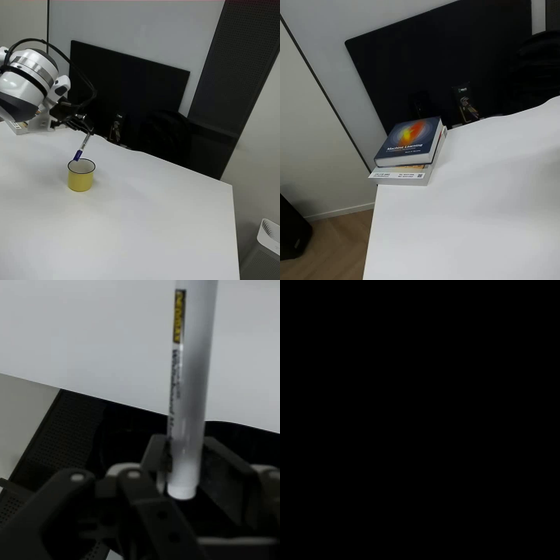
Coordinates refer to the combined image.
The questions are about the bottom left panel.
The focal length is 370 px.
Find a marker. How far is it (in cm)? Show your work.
Location: (194, 352)
Opposite edges: (171, 363), (208, 366)
Size in pixels = √((208 − 171)² + (366 − 363)²) = 37 px
True size ≈ 1.4 cm
Depth = focal length × true size ÷ size in pixels = 370 × 1.4 ÷ 37 = 14.0 cm
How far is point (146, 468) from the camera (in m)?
0.136
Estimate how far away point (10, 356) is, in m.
0.650
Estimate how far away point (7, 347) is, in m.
0.625
